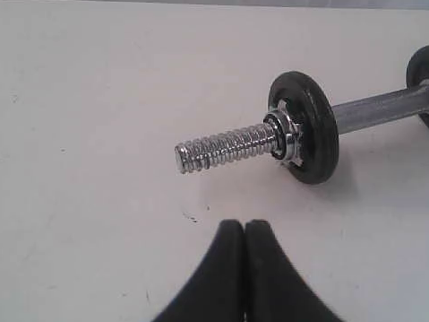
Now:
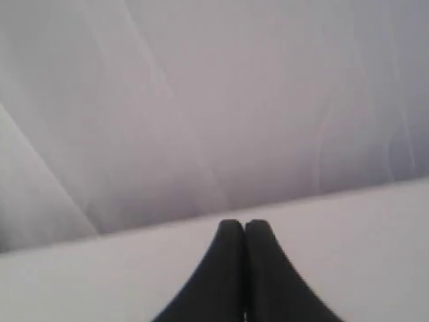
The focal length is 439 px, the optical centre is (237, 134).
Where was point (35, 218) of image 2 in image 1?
out of view
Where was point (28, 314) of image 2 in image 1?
out of view
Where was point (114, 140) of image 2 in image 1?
out of view
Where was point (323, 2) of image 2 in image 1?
out of view
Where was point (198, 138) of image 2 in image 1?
out of view
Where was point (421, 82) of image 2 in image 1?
out of view
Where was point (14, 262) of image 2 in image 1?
out of view
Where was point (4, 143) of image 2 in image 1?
out of view
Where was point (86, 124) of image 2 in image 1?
out of view
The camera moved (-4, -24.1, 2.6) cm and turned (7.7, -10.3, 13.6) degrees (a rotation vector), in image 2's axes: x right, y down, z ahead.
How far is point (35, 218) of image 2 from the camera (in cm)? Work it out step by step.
Same point in image 1: out of view, so can't triangulate
Depth by eye ≈ 77.6 cm
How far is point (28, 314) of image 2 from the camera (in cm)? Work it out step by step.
Same point in image 1: out of view, so can't triangulate
Depth by eye ≈ 66.2 cm
